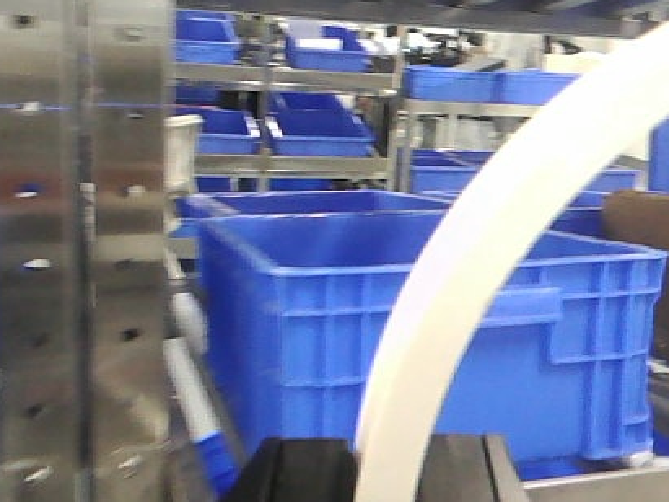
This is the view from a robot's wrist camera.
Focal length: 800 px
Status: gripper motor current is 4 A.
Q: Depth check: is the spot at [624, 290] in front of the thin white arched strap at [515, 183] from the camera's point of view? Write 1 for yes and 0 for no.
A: 0
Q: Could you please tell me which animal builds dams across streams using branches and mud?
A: Beavers build dams across streams using branches and mud.
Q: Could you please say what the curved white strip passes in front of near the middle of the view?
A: A large blue plastic bin.
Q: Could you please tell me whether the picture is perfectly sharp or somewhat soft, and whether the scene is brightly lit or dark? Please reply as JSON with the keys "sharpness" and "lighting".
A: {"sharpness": "somewhat soft", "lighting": "brightly lit"}
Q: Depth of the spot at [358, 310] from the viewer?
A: roughly 0.548 m
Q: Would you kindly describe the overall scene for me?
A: The view shows a storage area with metal shelving that holds many blue plastic bins. A large blue bin sits in the foreground, with a curved white strip crossing in front of it and a metal post with holes on the left. More shelves of blue bins can be seen in the background.
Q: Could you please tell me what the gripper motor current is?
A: The gripper motor current is 4 A.
